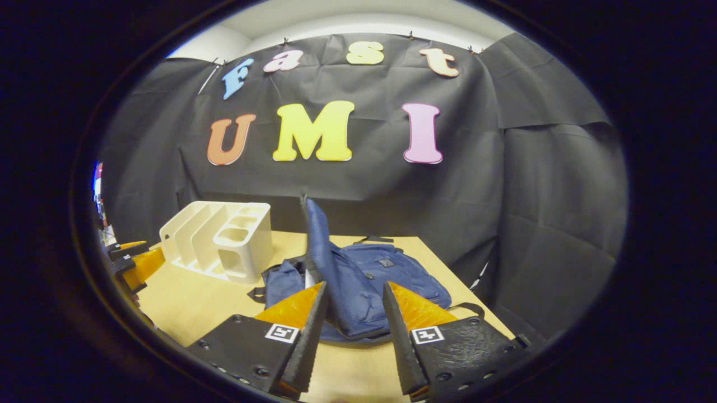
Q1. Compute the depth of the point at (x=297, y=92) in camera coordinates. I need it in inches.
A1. It's 26.1 in away.

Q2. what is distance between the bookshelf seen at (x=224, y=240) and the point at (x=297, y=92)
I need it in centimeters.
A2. It comes to 81.0 cm.

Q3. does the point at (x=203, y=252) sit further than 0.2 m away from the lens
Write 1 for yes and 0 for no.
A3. 1

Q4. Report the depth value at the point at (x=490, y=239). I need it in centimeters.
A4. Roughly 72.7 cm from the viewpoint.

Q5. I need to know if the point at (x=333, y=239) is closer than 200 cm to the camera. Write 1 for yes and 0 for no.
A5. 1

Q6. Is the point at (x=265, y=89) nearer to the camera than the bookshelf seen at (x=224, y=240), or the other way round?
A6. I'd say the bookshelf seen at (x=224, y=240).

